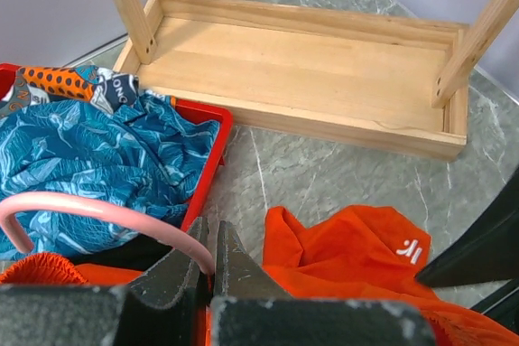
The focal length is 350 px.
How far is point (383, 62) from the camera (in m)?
0.617
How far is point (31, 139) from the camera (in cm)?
46.3
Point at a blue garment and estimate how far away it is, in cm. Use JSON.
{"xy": [80, 157], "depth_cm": 46.8}
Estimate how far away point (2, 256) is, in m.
0.440
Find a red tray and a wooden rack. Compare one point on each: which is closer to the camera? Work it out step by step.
Red tray: at (222, 126), depth ≈ 50.9 cm
Wooden rack: at (305, 68), depth ≈ 62.9 cm
Depths: 50.9 < 62.9
Closer to the camera: red tray
